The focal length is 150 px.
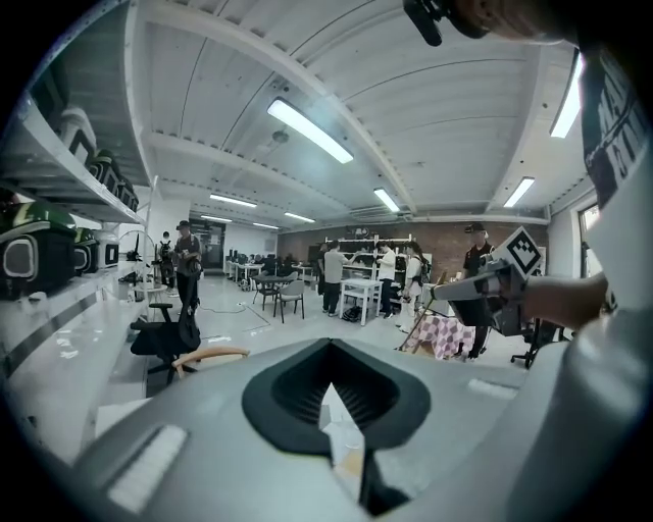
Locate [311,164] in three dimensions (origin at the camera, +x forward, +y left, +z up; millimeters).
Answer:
(2550, 303, 1811)

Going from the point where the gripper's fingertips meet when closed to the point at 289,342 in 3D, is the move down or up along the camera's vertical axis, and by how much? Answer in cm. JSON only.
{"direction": "down", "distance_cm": 103.8}

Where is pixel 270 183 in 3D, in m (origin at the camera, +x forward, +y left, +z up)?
(3.281, 1.351, 1.889)

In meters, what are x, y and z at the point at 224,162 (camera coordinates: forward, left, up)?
(2.083, 1.772, 1.727)

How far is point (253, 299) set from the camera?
11.774 ft

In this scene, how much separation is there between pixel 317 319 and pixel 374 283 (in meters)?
1.287

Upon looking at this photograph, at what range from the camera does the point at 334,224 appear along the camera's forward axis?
16.664 feet

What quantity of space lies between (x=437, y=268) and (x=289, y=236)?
4965 millimetres

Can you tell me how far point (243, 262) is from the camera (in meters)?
5.031

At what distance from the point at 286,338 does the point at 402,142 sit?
10.566 ft

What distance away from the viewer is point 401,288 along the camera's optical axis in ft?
12.586

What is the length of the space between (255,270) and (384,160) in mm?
4881

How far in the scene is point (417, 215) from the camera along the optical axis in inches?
155.14

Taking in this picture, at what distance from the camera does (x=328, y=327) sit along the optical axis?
2508mm

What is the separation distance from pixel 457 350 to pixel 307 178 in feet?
12.176

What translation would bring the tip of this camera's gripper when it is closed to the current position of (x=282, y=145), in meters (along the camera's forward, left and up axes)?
(1.894, 0.723, 1.884)

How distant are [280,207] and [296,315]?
3730 mm

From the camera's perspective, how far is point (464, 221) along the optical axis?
127.95 inches

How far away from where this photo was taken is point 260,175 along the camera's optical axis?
104.49 inches

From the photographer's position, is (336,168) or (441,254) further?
(441,254)

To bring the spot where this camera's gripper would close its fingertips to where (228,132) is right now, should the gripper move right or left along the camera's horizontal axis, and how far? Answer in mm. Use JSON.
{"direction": "left", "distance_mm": 1451}

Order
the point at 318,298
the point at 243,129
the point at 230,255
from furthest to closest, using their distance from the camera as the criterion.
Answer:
the point at 230,255
the point at 318,298
the point at 243,129

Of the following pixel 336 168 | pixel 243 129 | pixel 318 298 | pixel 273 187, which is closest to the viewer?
pixel 243 129

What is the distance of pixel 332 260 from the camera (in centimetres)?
293.9

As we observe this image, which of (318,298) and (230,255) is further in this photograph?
(230,255)

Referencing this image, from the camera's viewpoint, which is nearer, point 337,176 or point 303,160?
point 303,160

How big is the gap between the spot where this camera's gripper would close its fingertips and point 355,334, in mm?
2482
